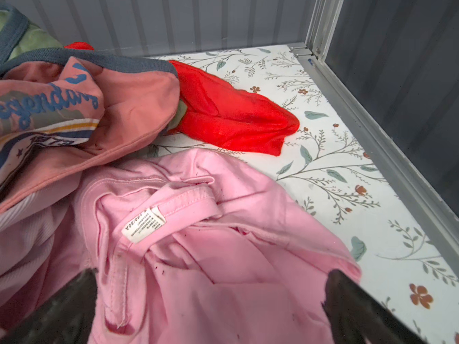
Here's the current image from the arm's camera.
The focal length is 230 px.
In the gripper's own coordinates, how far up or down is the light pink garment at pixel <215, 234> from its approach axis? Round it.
6 centimetres down
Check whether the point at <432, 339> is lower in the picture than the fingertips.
yes
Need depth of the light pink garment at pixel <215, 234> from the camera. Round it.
19 centimetres
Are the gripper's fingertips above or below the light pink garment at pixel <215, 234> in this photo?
below
